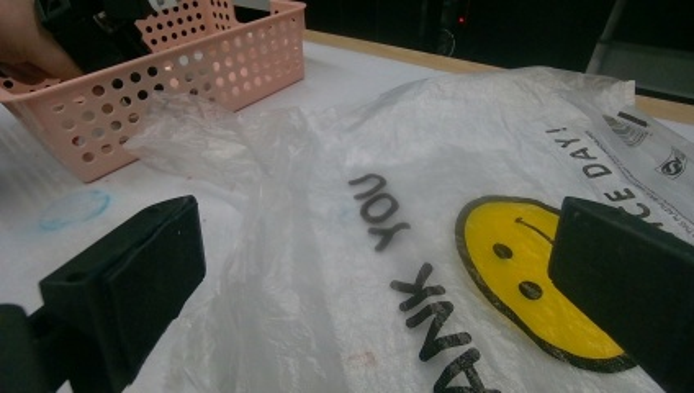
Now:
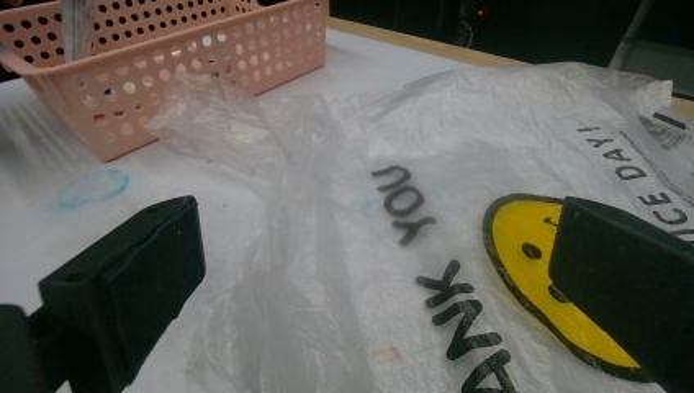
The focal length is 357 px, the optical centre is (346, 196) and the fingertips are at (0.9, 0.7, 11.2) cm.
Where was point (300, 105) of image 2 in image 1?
[277, 119]
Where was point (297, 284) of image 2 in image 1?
[272, 294]
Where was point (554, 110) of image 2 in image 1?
[523, 113]
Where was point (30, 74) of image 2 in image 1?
[9, 101]
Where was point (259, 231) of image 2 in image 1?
[236, 244]
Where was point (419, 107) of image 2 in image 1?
[394, 115]
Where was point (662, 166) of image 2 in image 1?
[626, 163]
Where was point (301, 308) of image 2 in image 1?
[277, 317]
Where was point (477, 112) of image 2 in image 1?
[449, 118]
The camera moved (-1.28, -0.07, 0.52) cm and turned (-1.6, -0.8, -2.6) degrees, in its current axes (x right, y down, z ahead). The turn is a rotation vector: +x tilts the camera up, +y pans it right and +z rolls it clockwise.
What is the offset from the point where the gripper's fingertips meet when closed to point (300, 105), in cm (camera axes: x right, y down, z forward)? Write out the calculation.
In image 1: (277, 119)
Lens distortion: small
Without the rotation = (277, 119) rotated by (1.6, 0.8, 2.6) degrees = (286, 106)
Disparity in x = 286 − 300 = -14 px
Pixels from centre = 286 − 346 = -60 px
Depth = (focal length × move right − pixels from centre × move ahead) ÷ disparity = (357 × (-1.28) − (-60) × 0.52) ÷ (-14) = (-456.96 − (-31.2)) ÷ (-14) = -425.76 ÷ (-14) = 30.4 cm
Right of the camera = (x − centre x) × depth ÷ focal length = (300 − 346) × 30.4 ÷ 357 = -3.9 cm
Down from the camera = (y − centre y) × depth ÷ focal length = (105 − 196) × 30.4 ÷ 357 = -7.7 cm
From the fingertips = (right, down, depth) − fingertips = (-3.9, -7.7, 30.4) − (0.9, 0.7, 11.2) = (-4.8, -8.4, 19.2) cm
Between the fingers? no
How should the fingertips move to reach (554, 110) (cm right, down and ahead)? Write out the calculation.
In image 1: (523, 113)
Lens distortion: small
Without the rotation = (523, 113) rotated by (1.6, 0.8, 2.6) degrees = (534, 110)
Disparity in x = 534 − 554 = -20 px
Pixels from centre = 534 − 346 = 188 px
Depth = (focal length × move right − pixels from centre × move ahead) ÷ disparity = (357 × (-1.28) − 188 × 0.52) ÷ (-20) = (-456.96 − 97.76) ÷ (-20) = -554.72 ÷ (-20) = 27.7 cm
Right of the camera = (x − centre x) × depth ÷ focal length = (554 − 346) × 27.7 ÷ 357 = 16.1 cm
Down from the camera = (y − centre y) × depth ÷ focal length = (110 − 196) × 27.7 ÷ 357 = -6.7 cm
From the fingertips = (right, down, depth) − fingertips = (16.1, -6.7, 27.7) − (0.9, 0.7, 11.2) = (15.2, -7.4, 16.5) cm
Between the fingers? no
